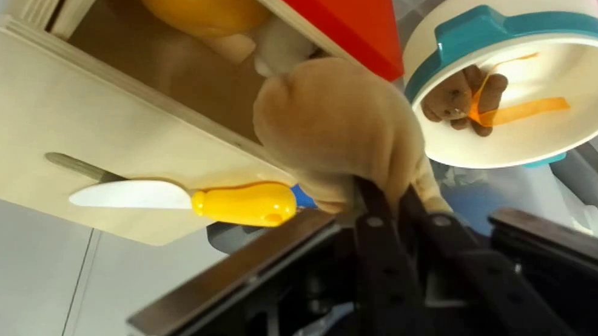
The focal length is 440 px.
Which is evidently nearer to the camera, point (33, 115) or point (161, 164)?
point (33, 115)

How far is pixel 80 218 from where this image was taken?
0.292 meters

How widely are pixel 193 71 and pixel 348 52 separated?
12.5cm

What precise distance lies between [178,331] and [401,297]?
0.044m

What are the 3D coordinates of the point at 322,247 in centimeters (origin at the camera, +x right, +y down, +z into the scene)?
(0.6, 2.1, 11.6)

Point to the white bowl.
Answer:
(594, 80)

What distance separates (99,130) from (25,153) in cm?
4.9

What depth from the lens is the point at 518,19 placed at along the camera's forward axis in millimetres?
221

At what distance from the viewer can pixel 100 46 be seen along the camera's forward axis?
0.232m

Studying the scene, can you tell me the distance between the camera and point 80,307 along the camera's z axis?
1.110m

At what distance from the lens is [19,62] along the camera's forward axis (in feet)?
0.552

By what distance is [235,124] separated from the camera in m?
0.260

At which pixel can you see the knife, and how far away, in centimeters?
[244, 204], 23.4 centimeters

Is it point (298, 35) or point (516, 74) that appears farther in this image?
point (516, 74)

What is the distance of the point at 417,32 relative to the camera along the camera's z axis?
0.277 metres

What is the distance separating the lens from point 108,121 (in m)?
0.196

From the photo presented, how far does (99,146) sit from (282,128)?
106 millimetres

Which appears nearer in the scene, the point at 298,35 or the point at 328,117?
the point at 328,117

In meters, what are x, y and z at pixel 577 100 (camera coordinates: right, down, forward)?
(0.185, -0.045, 0.291)
